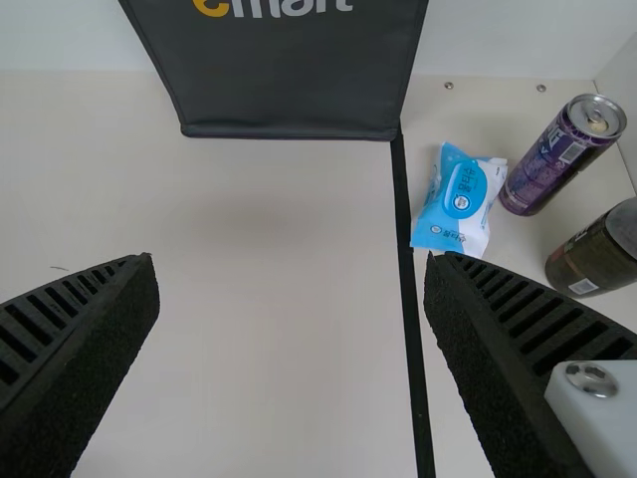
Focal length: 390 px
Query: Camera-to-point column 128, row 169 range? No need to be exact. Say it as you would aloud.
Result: Fifty-two centimetres
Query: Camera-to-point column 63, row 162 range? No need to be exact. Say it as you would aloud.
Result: Fifty-three centimetres
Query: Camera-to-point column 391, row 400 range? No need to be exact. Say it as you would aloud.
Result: Forty centimetres
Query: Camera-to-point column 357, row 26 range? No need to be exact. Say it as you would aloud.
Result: Forty centimetres
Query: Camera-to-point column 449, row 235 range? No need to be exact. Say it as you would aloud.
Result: Forty-five centimetres
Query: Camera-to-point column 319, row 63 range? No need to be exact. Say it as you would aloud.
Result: Forty-four centimetres
